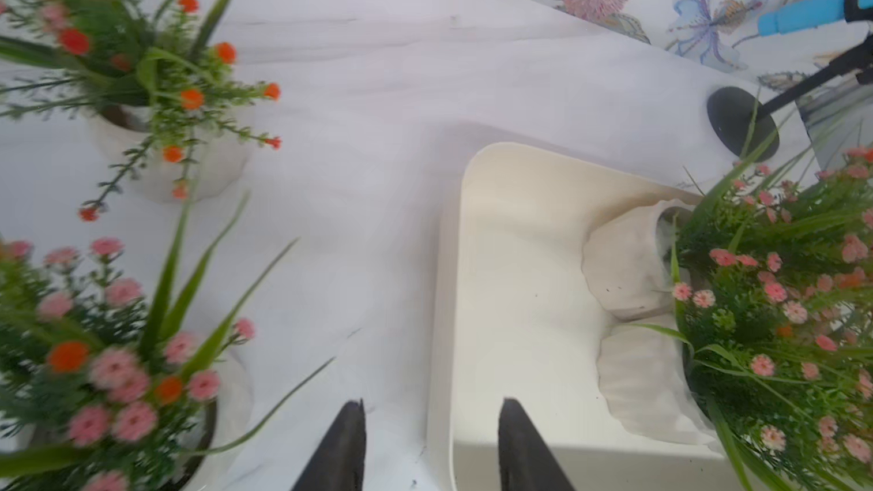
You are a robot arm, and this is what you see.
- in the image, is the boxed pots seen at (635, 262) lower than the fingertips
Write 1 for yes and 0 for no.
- 0
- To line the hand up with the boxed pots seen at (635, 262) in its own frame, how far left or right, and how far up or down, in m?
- 0.167m to the right, 0.098m down
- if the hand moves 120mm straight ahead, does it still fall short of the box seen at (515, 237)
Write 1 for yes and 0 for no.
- 1
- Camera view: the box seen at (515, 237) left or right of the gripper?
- right
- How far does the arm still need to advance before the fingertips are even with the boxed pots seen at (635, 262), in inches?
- 8.1in
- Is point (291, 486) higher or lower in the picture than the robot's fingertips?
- lower
